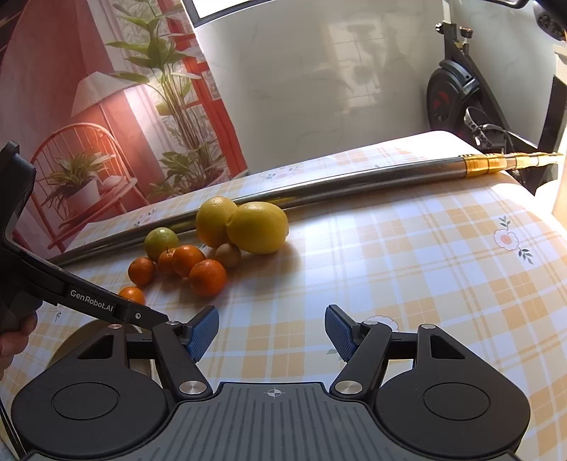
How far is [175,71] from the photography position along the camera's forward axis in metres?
0.863

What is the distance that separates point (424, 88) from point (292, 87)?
28.31 inches

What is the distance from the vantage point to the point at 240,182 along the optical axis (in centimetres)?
46.4

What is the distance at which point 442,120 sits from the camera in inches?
35.53

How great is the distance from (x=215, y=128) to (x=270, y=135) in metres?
0.360

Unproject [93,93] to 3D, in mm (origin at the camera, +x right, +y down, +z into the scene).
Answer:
(-668, -580, 688)

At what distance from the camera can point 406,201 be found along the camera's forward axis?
27.6cm

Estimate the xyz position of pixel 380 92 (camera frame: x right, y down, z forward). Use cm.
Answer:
(56.2, -81.8, 112.4)

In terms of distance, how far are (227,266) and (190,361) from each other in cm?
20.5

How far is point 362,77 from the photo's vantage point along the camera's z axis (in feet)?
3.574

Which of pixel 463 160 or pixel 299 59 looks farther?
pixel 299 59

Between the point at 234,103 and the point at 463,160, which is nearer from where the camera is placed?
the point at 463,160

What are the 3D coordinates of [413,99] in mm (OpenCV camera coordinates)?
(754, -800, 1108)

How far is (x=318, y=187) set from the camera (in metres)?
0.314

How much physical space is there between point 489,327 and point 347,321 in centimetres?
13.8

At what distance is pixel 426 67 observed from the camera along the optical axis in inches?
37.95

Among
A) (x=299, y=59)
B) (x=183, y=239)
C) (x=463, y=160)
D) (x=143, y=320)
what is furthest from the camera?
(x=299, y=59)

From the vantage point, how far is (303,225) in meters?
0.304

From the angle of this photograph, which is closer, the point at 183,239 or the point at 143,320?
the point at 143,320

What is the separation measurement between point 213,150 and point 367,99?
0.836 metres

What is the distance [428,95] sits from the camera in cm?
95.5

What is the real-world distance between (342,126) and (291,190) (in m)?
1.178

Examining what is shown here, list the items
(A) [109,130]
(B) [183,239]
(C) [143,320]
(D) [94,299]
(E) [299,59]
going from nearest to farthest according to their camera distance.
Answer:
1. (D) [94,299]
2. (C) [143,320]
3. (B) [183,239]
4. (A) [109,130]
5. (E) [299,59]
